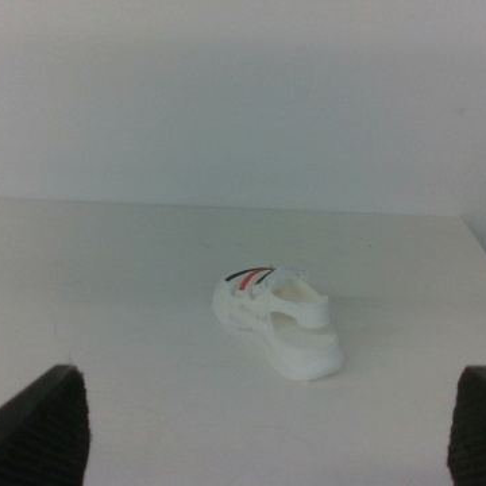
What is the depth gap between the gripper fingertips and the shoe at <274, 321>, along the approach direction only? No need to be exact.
27 centimetres
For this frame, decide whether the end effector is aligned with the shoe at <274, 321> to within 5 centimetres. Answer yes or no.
no
